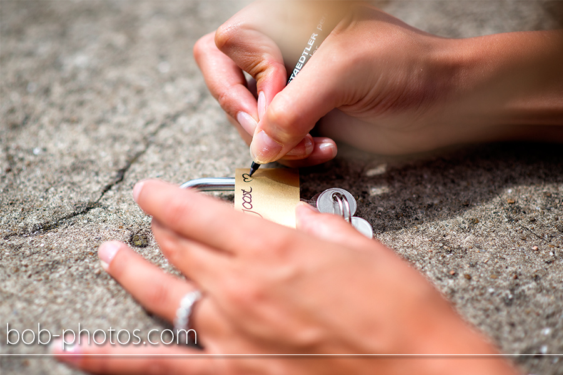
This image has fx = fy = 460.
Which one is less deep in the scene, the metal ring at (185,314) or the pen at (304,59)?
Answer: the metal ring
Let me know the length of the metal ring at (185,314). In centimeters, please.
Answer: ~1.8 cm
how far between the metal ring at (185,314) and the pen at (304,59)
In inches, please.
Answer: ~4.8 in
